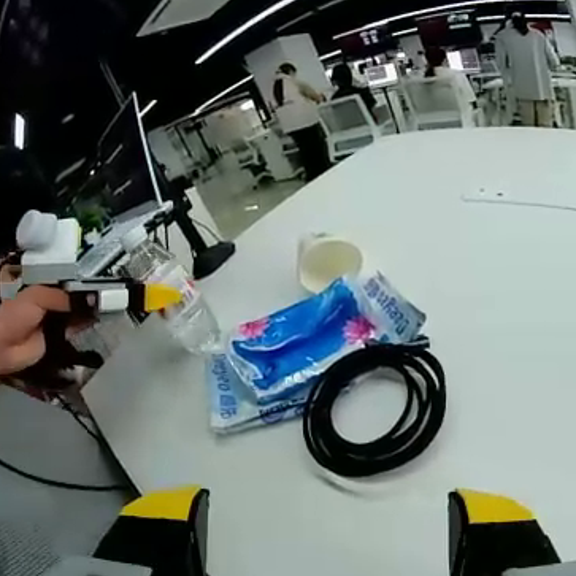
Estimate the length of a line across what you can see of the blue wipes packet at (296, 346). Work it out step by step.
True size ≈ 16.8 cm
Edges: (237, 374), (403, 297)
Apparent size = √((403 − 237)² + (374 − 297)²) = 183 px
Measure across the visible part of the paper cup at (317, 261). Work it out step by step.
True size ≈ 7.4 cm
Edges: (296, 271), (354, 244)
Apparent size = √((354 − 296)² + (271 − 244)²) = 64 px
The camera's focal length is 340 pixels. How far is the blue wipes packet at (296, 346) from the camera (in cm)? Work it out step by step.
Depth = focal length × true size ÷ apparent size = 340 × 16.8 ÷ 183 = 31.2 cm
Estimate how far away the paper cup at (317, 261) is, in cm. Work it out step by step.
Depth = focal length × true size ÷ apparent size = 340 × 7.4 ÷ 64 = 39.3 cm
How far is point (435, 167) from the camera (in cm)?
62.5
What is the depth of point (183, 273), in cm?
35.6
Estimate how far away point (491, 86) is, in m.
2.194
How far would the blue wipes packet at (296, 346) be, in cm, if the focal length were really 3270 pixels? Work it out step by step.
Depth = focal length × true size ÷ apparent size = 3270 × 16.8 ÷ 183 = 300.2 cm
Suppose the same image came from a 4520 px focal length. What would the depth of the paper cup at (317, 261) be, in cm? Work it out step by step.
Depth = focal length × true size ÷ apparent size = 4520 × 7.4 ÷ 64 = 522.6 cm
